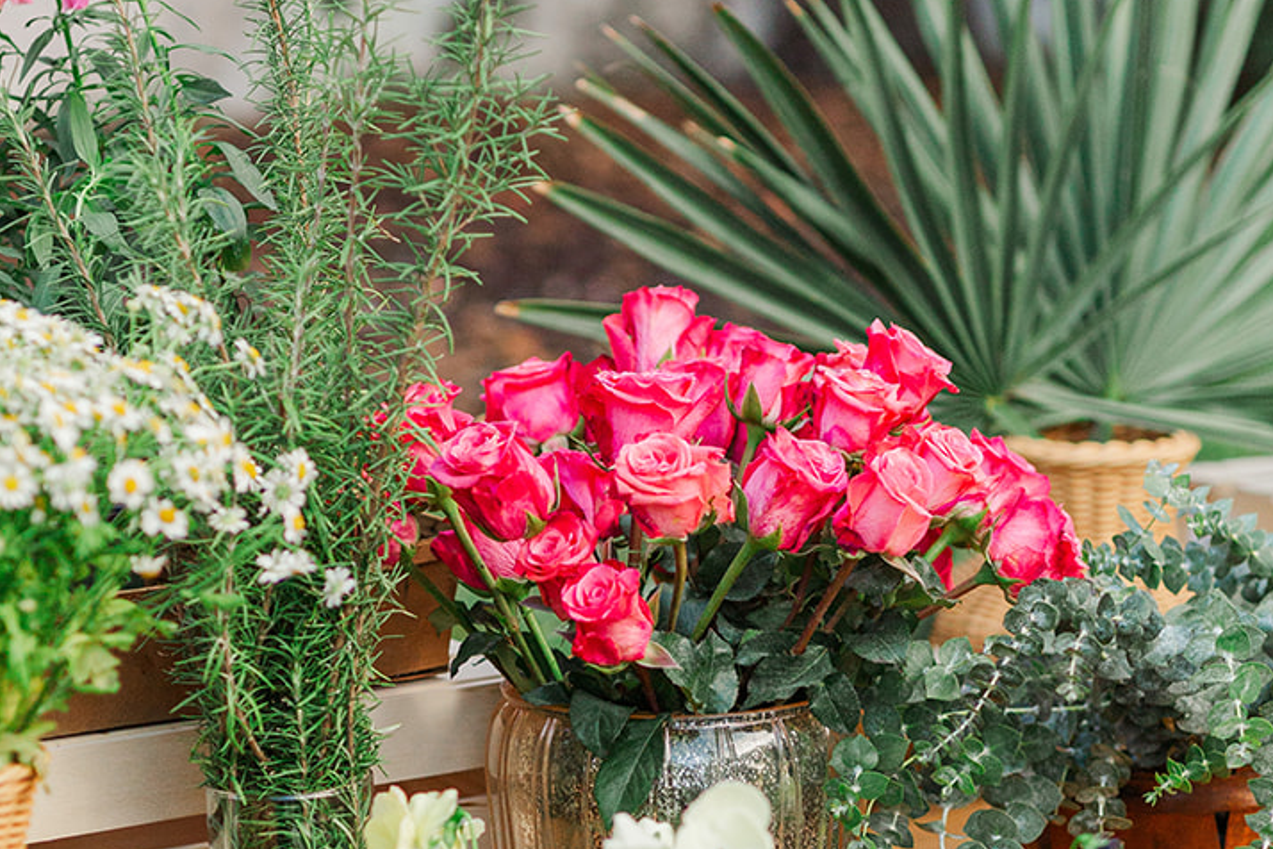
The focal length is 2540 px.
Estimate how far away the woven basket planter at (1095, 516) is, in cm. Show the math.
Endpoints: (933, 641), (1197, 436)
True size ≈ 24.4 cm
Apparent size = √((1197 - 933)² + (641 - 436)²) = 334 px
Distance = focal length · true size / apparent size = 2540 · 24.4 / 334 = 185.6 cm
